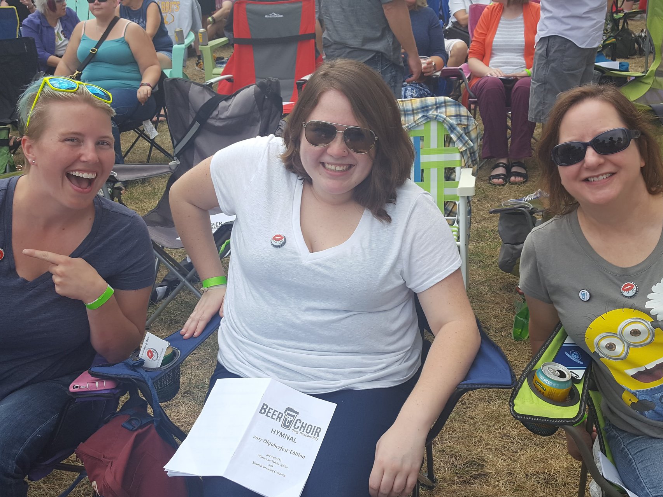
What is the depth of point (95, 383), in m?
1.845
